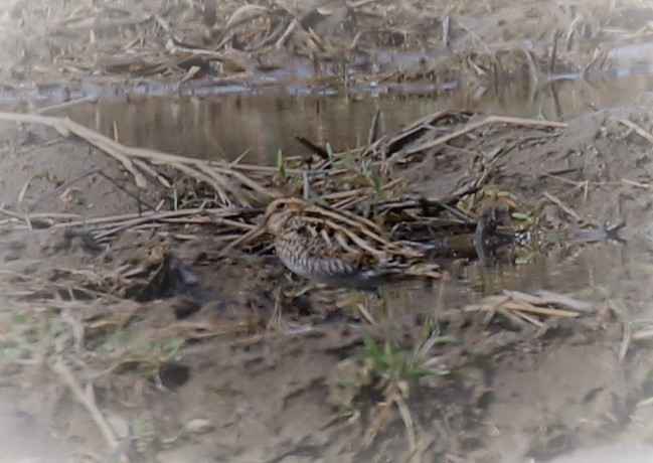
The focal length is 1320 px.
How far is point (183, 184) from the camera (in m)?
1.490
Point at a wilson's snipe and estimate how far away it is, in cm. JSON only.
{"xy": [338, 247], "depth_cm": 144.3}
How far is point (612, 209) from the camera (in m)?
1.513
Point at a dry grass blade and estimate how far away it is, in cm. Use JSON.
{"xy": [482, 124], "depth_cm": 155.6}
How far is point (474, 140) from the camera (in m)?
1.538
